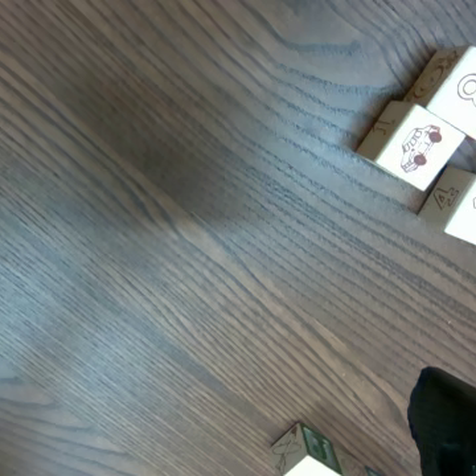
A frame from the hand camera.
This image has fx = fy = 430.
> If you swept your gaze across the photo from one side edge to the other, which edge, left or right, should you start from to reach the hammer cube @ [475, 206] as early as possible?
Right.
> Suppose the hammer cube @ [475, 206] and a cup placed at the exact middle of the image trade positions. Which way does the hammer cube @ [475, 206] travel, left or right?
Left.
